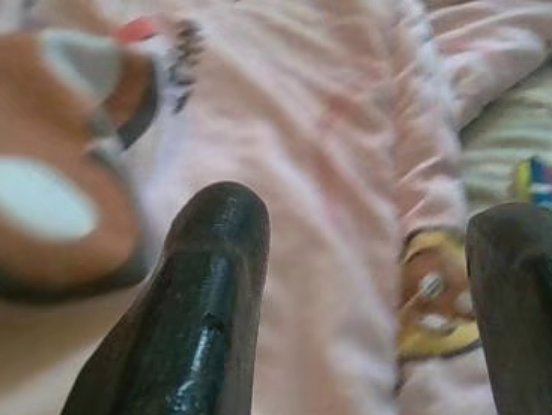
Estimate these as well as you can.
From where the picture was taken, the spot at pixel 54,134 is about 24.2 centimetres away.
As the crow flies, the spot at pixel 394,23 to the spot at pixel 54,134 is 24.0 centimetres.
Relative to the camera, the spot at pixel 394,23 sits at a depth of 39.1 centimetres.
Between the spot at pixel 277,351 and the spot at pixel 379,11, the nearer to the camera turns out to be the spot at pixel 277,351.
